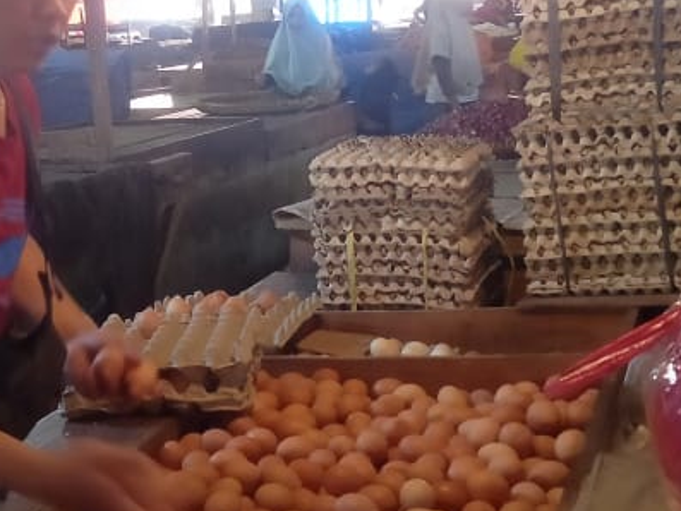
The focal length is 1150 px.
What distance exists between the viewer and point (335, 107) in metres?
11.9

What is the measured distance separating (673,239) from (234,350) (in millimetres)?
1685

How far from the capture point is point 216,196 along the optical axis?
861 centimetres

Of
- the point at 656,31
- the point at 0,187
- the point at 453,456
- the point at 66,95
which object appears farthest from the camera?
the point at 66,95

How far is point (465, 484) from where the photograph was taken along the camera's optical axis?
98.0 inches

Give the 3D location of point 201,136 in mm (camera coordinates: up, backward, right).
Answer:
(916, -8748, -1072)

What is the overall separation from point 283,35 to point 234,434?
31.9 ft

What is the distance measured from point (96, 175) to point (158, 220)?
804 mm

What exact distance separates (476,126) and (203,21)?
27.6ft

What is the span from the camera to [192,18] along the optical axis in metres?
30.1

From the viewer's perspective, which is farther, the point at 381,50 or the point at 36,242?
the point at 381,50

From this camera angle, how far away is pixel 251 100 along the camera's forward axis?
11.4 metres

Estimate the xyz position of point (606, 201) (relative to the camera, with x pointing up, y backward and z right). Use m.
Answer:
(0.18, -3.87, 0.87)

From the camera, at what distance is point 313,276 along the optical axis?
5.19 metres

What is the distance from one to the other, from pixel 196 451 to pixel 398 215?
1.73 meters

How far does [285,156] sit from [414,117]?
415cm

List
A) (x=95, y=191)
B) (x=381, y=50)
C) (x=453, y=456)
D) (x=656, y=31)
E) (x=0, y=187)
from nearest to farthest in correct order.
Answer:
(x=0, y=187), (x=453, y=456), (x=656, y=31), (x=95, y=191), (x=381, y=50)

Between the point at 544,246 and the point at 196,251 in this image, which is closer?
the point at 544,246

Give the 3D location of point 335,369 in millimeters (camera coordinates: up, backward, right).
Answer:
(-320, -3249, -18)

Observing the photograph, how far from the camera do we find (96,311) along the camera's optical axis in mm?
7112

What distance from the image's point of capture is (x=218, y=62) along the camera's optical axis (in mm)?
12695

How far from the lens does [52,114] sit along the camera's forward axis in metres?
10.4
